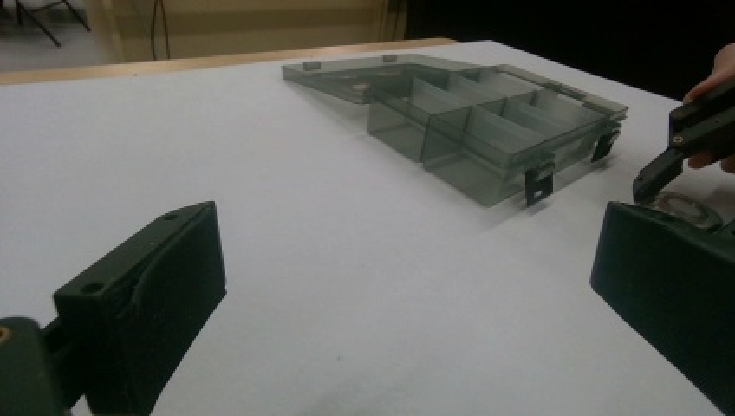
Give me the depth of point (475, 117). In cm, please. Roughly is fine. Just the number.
28
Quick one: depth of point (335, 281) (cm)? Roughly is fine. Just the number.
18
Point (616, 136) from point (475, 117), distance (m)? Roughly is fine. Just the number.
0.13
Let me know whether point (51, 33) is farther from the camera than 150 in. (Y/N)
N.
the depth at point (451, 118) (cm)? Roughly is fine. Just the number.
27
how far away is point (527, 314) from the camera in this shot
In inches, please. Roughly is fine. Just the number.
7
